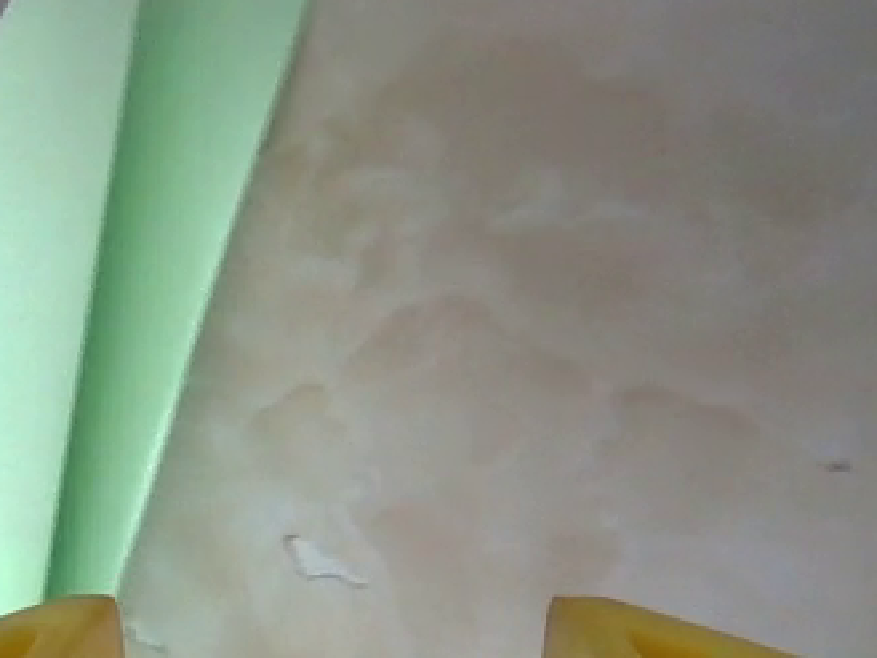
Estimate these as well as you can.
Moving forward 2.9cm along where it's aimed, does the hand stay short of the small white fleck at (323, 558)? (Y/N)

Y

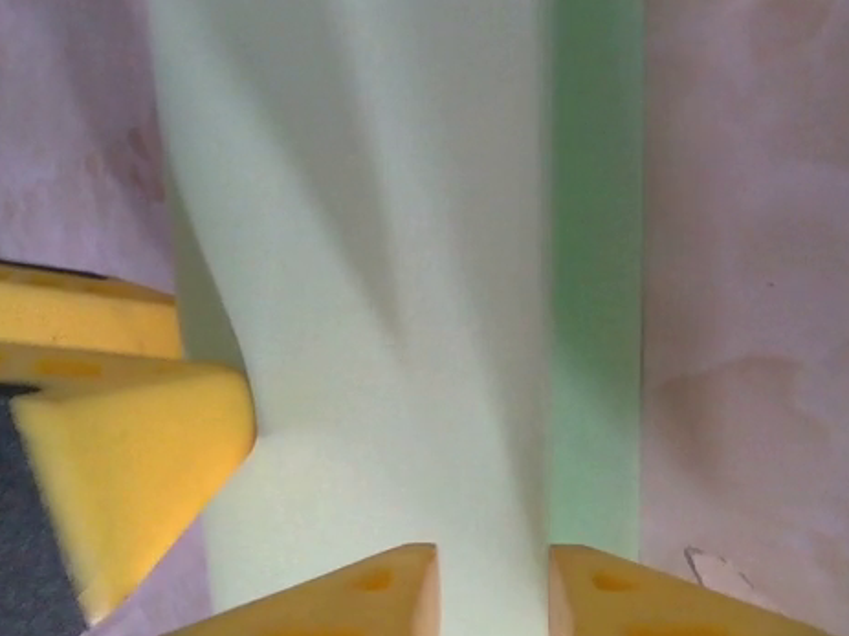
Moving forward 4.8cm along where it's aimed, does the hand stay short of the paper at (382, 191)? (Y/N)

N

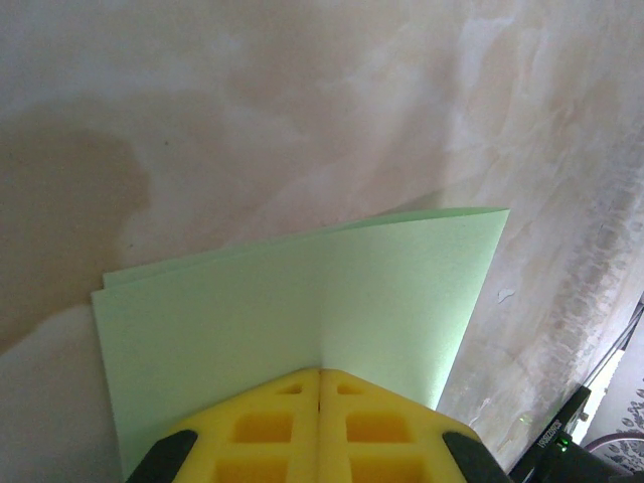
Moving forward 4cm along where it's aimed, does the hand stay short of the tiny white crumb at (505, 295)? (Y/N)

Y

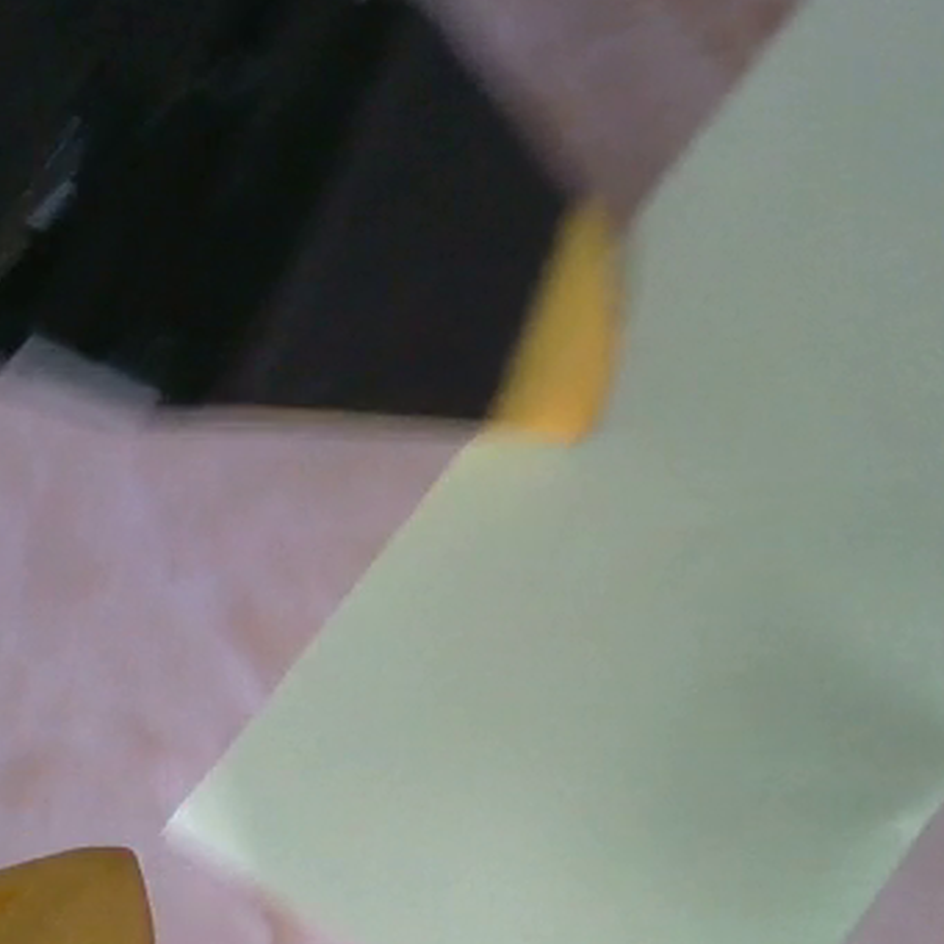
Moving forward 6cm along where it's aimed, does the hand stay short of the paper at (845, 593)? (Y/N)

Y

